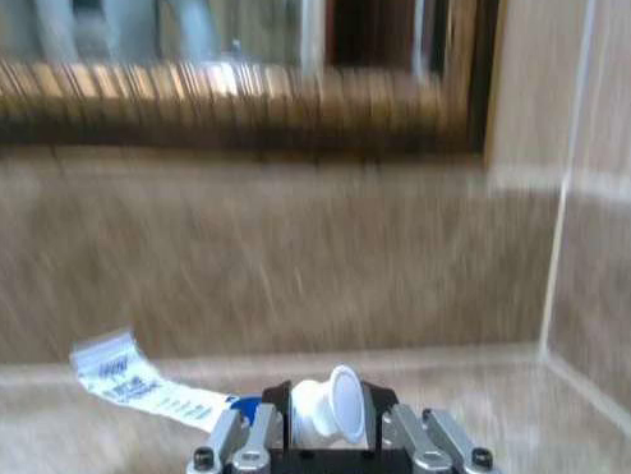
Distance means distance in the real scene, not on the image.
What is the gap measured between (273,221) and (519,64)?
22.9 cm

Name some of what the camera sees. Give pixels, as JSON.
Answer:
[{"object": "white tube", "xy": [326, 408]}]

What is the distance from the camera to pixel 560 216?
372 mm

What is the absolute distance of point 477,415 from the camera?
309 millimetres

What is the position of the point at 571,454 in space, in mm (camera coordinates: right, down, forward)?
(172, 110, 277)

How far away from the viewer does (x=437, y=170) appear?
1.149ft

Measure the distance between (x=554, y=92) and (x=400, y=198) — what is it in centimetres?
15.5

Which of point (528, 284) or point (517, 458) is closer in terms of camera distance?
point (517, 458)

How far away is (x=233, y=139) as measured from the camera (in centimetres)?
31.9

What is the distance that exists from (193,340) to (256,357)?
53 mm

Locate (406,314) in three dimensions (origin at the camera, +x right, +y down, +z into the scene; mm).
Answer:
(80, 52, 366)

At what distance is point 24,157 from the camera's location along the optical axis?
0.989 feet

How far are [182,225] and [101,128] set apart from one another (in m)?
0.076

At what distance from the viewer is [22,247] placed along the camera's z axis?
0.310 meters

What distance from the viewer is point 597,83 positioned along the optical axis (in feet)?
1.170

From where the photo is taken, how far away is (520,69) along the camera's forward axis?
14.15 inches
